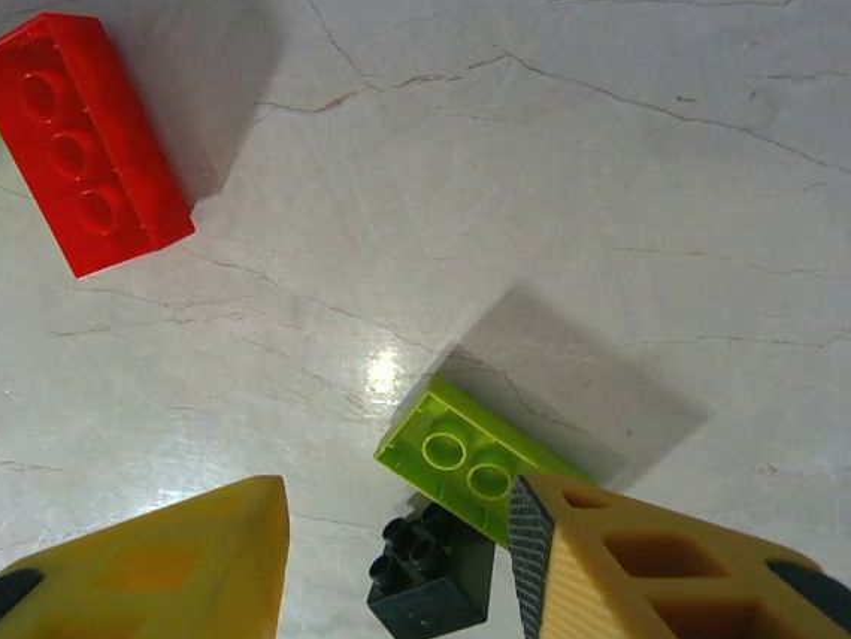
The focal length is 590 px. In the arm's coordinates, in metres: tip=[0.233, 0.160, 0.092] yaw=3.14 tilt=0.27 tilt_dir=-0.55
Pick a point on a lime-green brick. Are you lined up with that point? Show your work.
Lime-green brick: at (451, 448)
Going straight down, the gripper lands at: (462, 318)
Gap right in the image ≈ -0.001 m
Gap up in the image ≈ -0.040 m
Image right, in the arm's axes = (cos(yaw), sin(yaw)) = (cos(3.14), sin(3.14)) = (-1.000, 0.002)
Image up, in the arm's axes = (-sin(yaw), cos(yaw)) = (-0.002, -1.000)
Move = gap right × image right + gap up × image up = -0.001 × (-1.000, 0.002) + (-0.040) × (-0.002, -1.000) = (0.001, 0.040) m
Goal = tip + move = (0.233, 0.160) + (0.001, 0.040) = (0.234, 0.200) m
Length of the move = √(0.001² + 0.040²) = 0.040 m
Lined up (within 0.02 m)? 0.040 ≥ 0.02, so no
